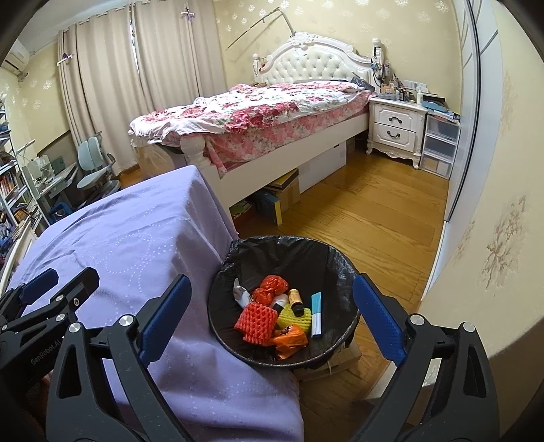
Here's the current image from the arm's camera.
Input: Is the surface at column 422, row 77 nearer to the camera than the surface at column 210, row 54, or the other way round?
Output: The surface at column 422, row 77 is the nearer one.
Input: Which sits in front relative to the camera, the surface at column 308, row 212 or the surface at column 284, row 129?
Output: The surface at column 284, row 129 sits closer.
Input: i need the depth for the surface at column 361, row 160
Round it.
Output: I'd estimate 1.7 m.
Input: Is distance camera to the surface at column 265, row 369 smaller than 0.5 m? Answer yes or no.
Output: Yes.
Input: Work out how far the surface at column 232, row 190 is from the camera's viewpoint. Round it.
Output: Estimated at 0.9 m.
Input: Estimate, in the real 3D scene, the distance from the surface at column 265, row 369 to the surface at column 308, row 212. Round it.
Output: That's roughly 1.0 m.
